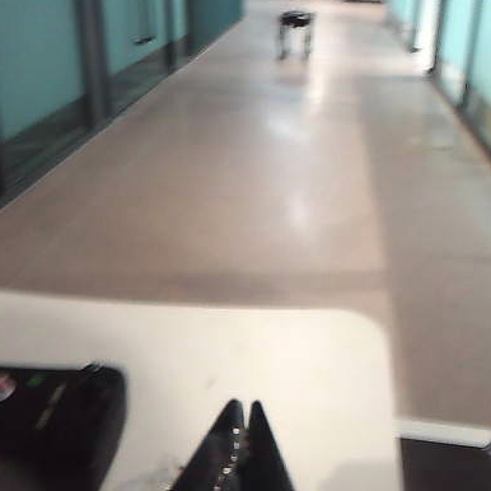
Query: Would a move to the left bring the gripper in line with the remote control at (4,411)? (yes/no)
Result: Yes
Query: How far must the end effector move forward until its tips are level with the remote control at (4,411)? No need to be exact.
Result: 0.21 metres more.
